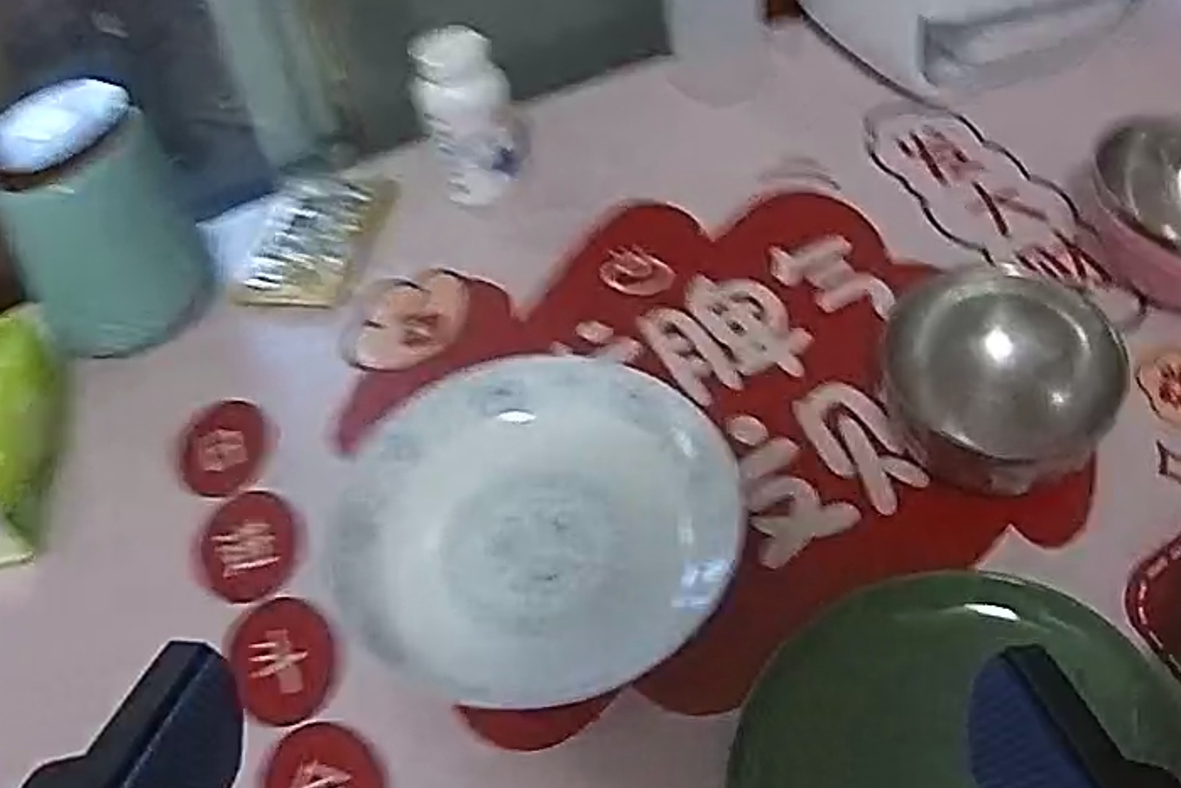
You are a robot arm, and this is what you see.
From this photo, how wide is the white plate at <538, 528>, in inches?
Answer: 7.0
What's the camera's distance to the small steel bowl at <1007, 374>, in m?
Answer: 0.443
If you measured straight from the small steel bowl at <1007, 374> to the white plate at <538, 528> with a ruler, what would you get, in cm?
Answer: 22.2
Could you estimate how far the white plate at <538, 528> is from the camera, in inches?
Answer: 17.8
